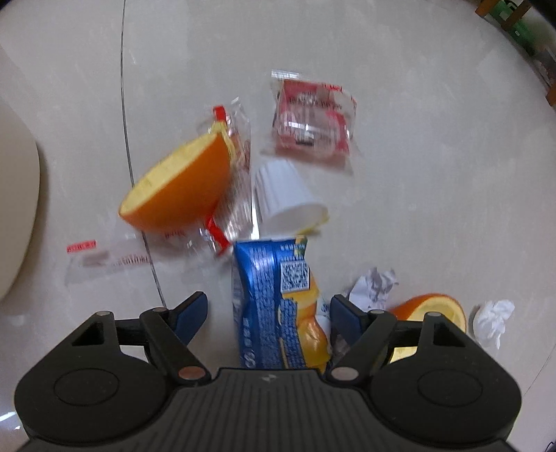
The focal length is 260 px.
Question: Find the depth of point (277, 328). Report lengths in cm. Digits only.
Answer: 12.7

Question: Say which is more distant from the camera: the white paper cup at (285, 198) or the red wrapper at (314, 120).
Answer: red wrapper

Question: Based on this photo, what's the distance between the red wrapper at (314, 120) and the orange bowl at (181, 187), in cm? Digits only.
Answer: 13.2

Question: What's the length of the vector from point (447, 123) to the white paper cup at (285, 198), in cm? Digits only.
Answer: 23.7

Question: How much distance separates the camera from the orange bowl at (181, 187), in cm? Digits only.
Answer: 13.8

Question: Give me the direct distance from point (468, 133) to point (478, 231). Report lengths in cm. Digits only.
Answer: 13.3

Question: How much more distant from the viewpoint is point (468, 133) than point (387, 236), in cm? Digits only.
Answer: 4.1

